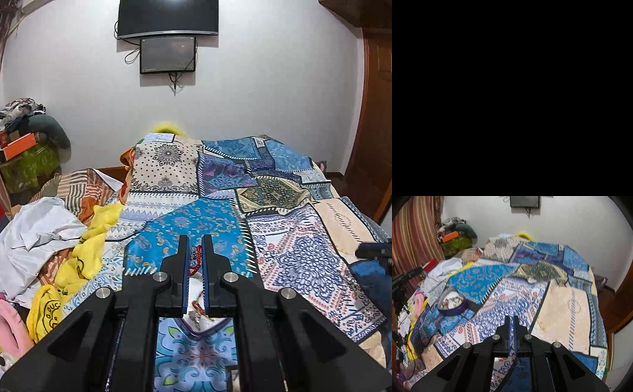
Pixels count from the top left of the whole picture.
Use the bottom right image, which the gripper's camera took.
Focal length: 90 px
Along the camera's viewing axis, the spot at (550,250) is 24.0 in out.
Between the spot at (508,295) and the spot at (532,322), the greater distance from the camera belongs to the spot at (508,295).
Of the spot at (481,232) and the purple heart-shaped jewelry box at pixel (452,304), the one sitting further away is the spot at (481,232).
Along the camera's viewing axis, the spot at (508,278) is 13.2 in out.
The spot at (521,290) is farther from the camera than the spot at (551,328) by 4.1 in.
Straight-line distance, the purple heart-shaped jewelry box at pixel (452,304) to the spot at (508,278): 8.4 in.
